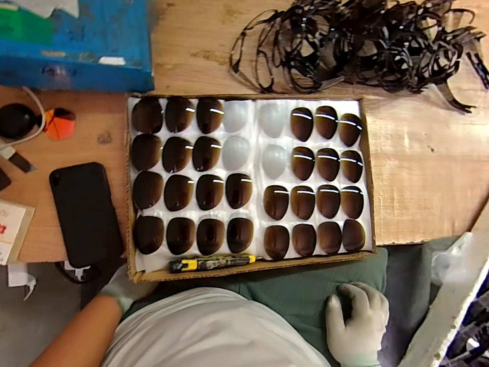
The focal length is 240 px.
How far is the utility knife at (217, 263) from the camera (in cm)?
39.6
